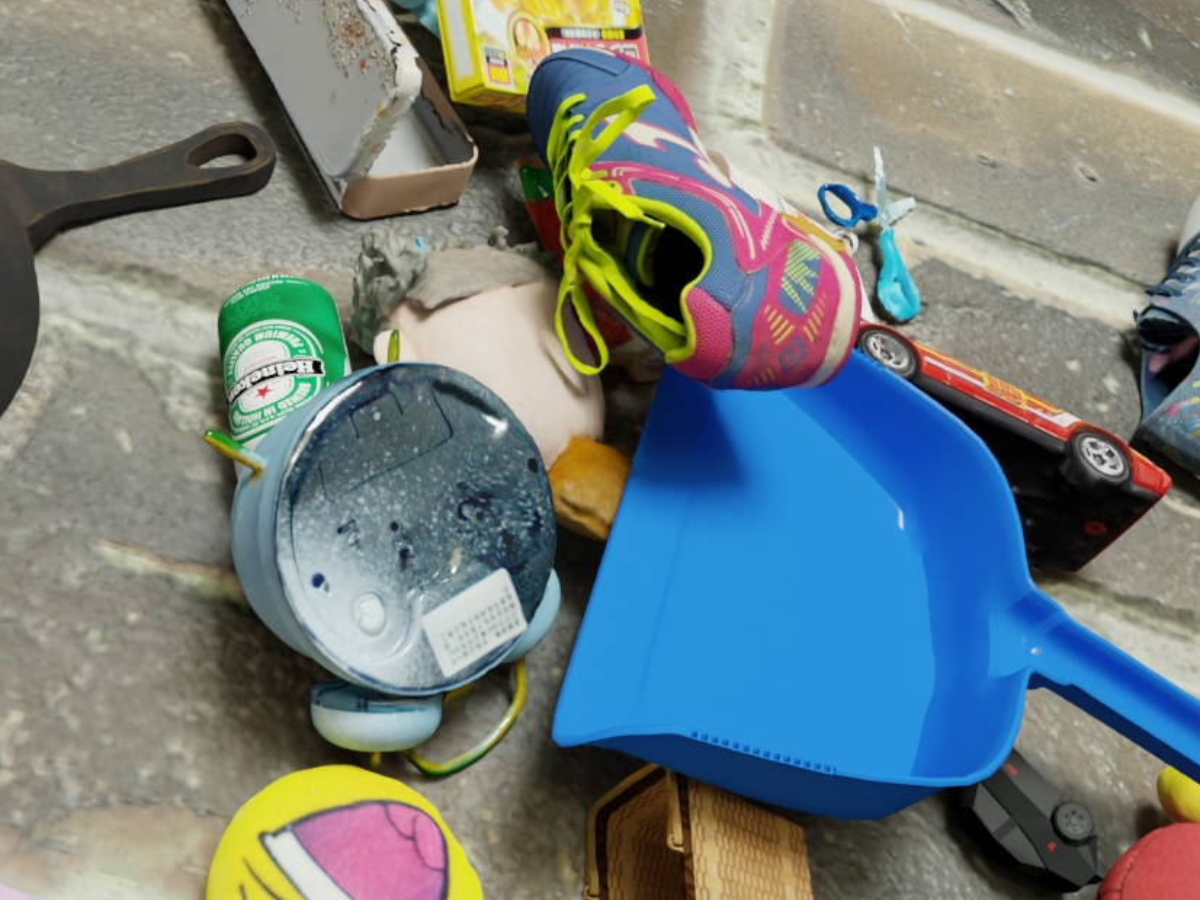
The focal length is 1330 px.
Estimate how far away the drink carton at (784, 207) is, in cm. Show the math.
Opposite edges: (715, 150), (878, 322)
Real span ≈ 12.6 cm
Span in pixels = √((878 − 715)² + (322 − 150)²) = 237 px
Depth = focal length × real span ÷ span in pixels = 1330 × 12.6 ÷ 237 = 70.7 cm
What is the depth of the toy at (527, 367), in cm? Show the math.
Opposite edges: (362, 237), (628, 473)
Real span ≈ 15.4 cm
Span in pixels = √((628 − 362)² + (473 − 237)²) = 356 px
Depth = focal length × real span ÷ span in pixels = 1330 × 15.4 ÷ 356 = 57.5 cm
